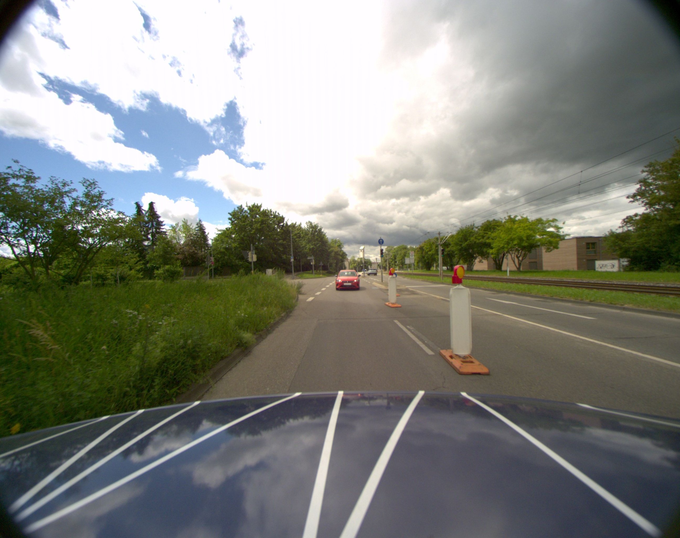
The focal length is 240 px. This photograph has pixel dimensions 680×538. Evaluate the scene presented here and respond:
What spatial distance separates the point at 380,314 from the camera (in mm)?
8360

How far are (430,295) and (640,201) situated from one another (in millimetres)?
33292

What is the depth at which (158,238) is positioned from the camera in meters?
20.8

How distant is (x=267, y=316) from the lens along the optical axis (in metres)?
6.77

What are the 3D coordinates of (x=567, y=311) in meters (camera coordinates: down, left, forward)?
(1.36, -7.73, 8.15)

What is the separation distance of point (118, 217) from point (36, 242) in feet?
7.07

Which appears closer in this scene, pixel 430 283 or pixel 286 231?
pixel 430 283

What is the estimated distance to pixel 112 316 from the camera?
354 cm

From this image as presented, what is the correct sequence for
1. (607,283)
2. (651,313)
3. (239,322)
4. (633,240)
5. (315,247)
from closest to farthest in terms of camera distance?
1. (239,322)
2. (651,313)
3. (607,283)
4. (633,240)
5. (315,247)

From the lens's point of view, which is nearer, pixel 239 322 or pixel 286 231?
pixel 239 322

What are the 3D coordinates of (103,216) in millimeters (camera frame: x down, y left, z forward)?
(-1471, 6378, 6398)

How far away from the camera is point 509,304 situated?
9840 millimetres

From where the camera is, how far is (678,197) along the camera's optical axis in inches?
844

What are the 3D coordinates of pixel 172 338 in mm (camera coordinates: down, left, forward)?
(850, 2168, 3062)

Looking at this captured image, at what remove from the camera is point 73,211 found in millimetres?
5825

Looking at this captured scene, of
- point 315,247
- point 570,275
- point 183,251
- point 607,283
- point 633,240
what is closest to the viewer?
point 607,283

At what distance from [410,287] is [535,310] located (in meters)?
10.4

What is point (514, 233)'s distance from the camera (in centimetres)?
2920

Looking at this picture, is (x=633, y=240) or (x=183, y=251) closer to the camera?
(x=633, y=240)

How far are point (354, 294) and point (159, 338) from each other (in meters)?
11.6

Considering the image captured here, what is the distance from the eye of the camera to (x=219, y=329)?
4499 millimetres

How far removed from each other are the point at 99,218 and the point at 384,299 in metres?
10.7

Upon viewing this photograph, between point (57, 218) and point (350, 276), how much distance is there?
47.4 feet
